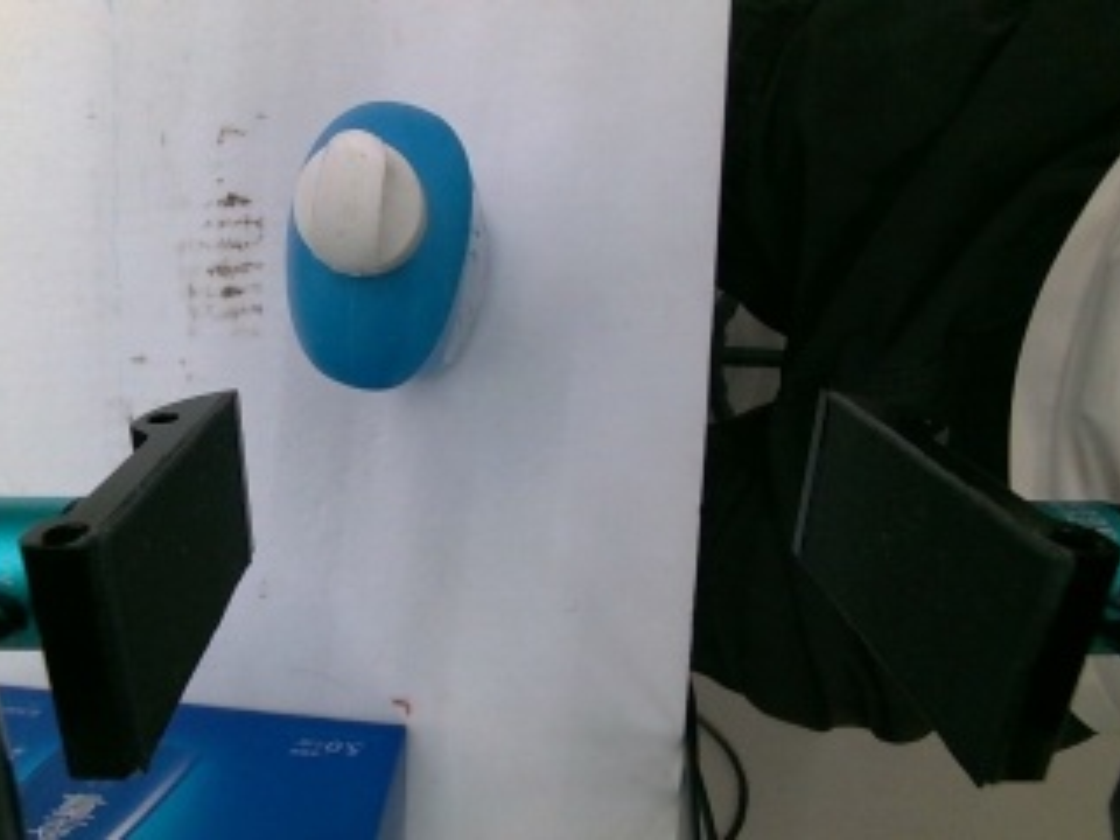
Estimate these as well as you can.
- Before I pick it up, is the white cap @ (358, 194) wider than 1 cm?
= yes
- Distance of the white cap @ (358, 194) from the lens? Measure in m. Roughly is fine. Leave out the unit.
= 0.18
